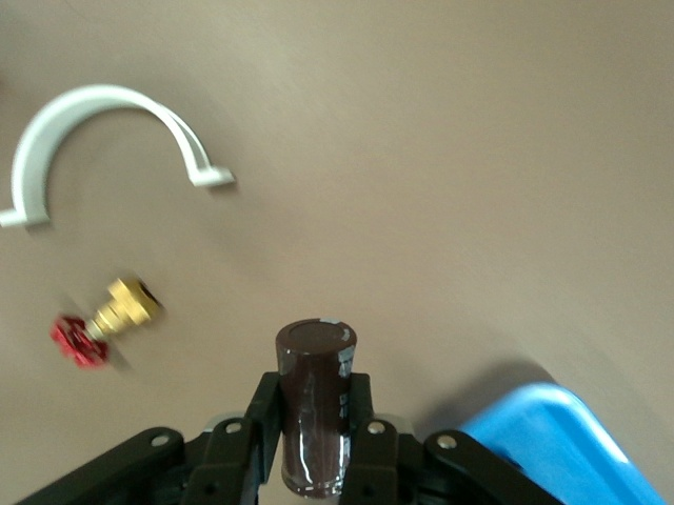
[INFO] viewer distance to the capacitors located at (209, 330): no capacitors in view
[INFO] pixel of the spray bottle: not in frame
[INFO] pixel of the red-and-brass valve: (103, 320)
